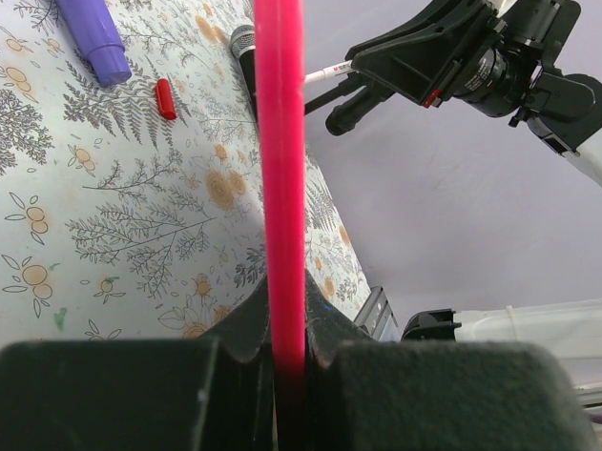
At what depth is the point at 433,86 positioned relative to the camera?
361 millimetres

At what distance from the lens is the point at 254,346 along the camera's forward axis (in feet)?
0.239

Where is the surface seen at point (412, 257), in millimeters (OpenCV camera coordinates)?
(221, 64, 744)

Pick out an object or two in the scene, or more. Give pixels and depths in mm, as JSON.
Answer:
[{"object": "small red cap", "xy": [165, 98], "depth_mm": 351}]

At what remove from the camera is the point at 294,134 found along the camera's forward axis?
0.179ft

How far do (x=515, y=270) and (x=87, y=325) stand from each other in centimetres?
69.9

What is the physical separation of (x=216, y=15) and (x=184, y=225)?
1.302 ft

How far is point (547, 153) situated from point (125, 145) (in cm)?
66.0

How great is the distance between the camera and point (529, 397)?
0.032 metres

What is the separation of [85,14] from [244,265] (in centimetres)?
24.6

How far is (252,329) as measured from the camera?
8.4 centimetres

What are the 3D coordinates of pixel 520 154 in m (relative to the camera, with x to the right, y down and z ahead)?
(0.382, -0.123, 0.655)

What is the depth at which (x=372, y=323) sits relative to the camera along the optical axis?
657mm

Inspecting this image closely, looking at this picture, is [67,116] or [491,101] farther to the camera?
[491,101]

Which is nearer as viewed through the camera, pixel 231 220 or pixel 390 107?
pixel 231 220

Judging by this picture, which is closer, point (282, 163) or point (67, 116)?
point (282, 163)

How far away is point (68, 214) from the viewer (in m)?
0.228

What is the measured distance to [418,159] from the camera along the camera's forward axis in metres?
0.715
